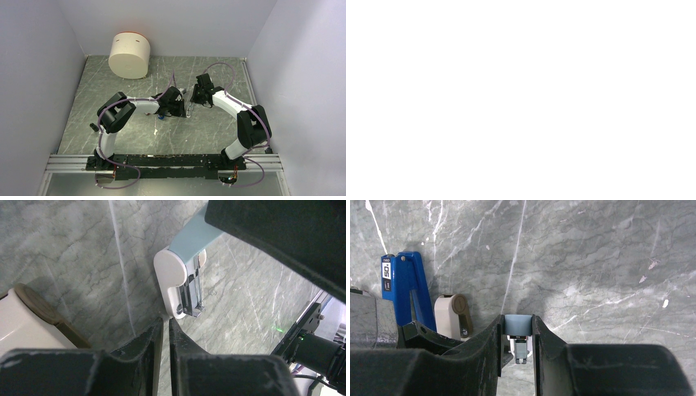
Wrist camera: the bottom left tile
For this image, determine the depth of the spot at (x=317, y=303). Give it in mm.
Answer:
~365 millimetres
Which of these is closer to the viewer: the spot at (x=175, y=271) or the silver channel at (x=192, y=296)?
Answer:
The spot at (x=175, y=271)
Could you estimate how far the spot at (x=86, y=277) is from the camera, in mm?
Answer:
~112 millimetres
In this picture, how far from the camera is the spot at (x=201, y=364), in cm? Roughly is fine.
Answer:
~3 centimetres
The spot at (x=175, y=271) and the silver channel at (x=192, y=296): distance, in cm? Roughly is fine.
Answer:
~3 centimetres
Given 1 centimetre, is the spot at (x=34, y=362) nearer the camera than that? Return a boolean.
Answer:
False
